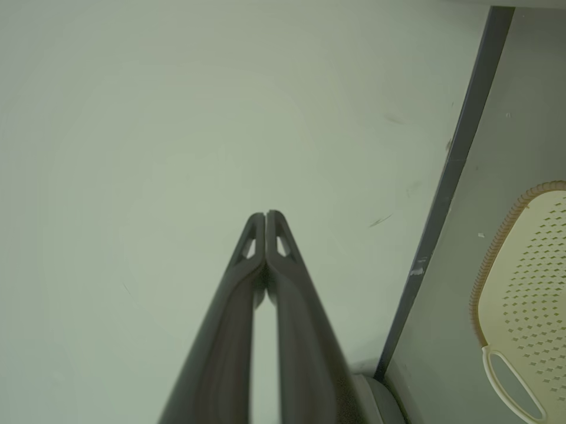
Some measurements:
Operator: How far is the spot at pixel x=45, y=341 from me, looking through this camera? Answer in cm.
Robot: 75.4 cm
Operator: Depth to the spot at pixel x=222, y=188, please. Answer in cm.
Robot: 59.2 cm
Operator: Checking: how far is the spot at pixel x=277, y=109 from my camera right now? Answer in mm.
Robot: 518 mm
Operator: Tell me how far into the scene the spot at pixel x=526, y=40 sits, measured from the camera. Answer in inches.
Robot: 19.0 in
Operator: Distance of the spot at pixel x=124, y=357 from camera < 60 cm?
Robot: no
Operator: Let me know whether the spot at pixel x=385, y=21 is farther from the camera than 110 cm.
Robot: no
